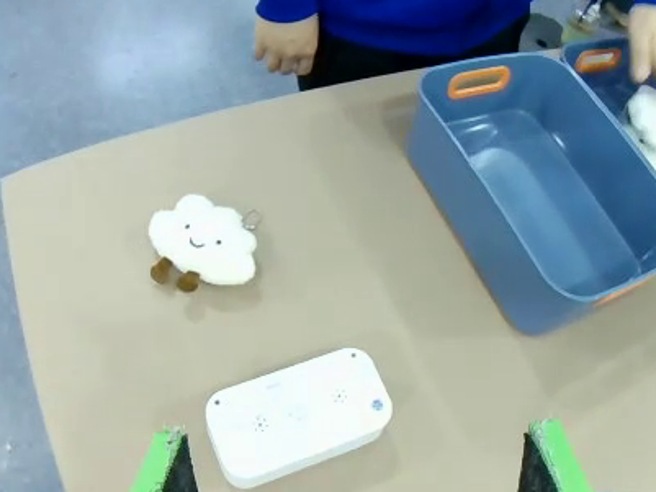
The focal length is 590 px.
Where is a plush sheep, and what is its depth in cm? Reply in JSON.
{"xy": [202, 241], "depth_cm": 49.5}
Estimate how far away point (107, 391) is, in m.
0.460
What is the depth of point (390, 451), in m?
0.478
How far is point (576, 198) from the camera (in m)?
0.633
